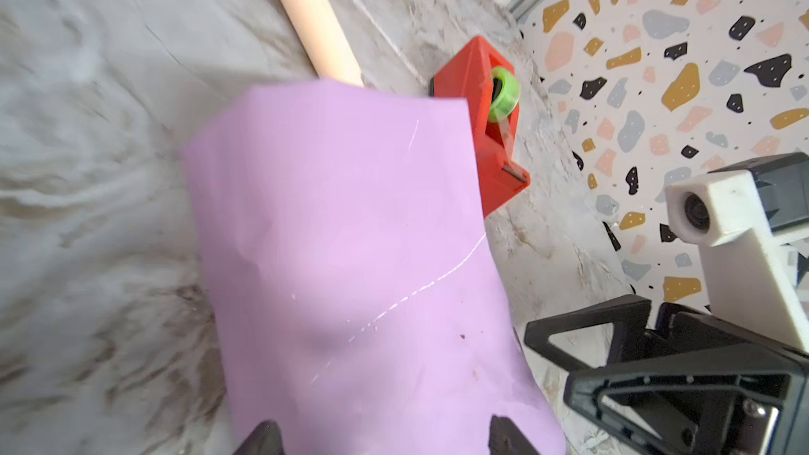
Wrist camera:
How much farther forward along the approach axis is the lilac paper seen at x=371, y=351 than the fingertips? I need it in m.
0.040
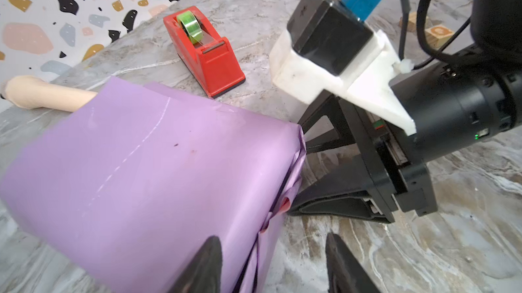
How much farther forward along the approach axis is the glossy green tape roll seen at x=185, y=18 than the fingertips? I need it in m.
0.290
